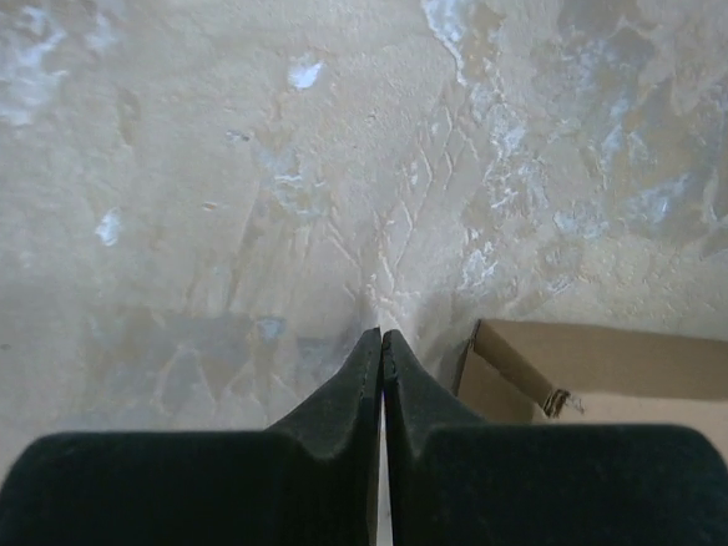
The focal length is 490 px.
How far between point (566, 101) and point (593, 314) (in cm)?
7.7

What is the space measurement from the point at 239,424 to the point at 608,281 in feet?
0.462

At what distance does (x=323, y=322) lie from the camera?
15.9cm

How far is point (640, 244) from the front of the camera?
0.177 meters

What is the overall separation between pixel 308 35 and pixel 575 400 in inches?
4.84

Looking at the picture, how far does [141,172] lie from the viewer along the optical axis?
138 mm

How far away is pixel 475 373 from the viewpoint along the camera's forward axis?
0.531 feet

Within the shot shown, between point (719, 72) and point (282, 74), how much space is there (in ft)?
0.493

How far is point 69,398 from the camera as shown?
149 millimetres

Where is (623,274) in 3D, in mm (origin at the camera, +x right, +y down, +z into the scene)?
(97, 1, 178)

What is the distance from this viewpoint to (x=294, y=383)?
0.162m

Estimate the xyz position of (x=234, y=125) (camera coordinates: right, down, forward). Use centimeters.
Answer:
(-3.6, -4.2, 14.0)

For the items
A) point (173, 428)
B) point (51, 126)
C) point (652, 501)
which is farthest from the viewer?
point (173, 428)

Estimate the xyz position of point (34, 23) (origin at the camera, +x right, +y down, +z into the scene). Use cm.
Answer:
(-8.2, -6.2, 12.6)

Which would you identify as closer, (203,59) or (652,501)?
(652,501)

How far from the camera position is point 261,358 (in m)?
0.158

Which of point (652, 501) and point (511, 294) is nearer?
point (652, 501)

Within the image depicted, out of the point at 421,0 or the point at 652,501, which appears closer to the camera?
the point at 652,501

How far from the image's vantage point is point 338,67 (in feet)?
0.466

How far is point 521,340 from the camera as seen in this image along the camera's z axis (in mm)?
154

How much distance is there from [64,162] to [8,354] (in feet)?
0.191

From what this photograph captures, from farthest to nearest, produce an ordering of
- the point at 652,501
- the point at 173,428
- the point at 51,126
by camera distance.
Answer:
the point at 173,428 > the point at 51,126 > the point at 652,501

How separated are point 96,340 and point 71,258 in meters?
0.025
